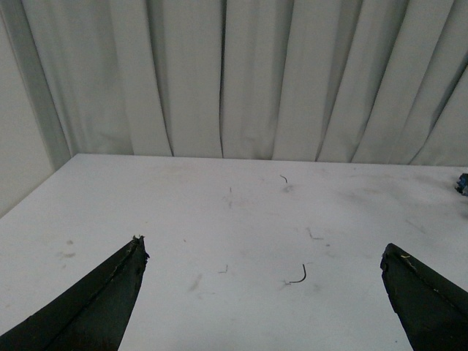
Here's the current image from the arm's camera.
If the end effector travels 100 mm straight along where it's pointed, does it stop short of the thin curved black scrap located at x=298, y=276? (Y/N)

Y.

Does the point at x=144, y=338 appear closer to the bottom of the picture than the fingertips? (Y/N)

Y.

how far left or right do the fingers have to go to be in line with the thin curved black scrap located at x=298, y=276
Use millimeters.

Right: 83 mm.

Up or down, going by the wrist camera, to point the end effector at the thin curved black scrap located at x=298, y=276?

Down.

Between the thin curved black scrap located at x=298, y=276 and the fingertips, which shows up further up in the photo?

The fingertips.

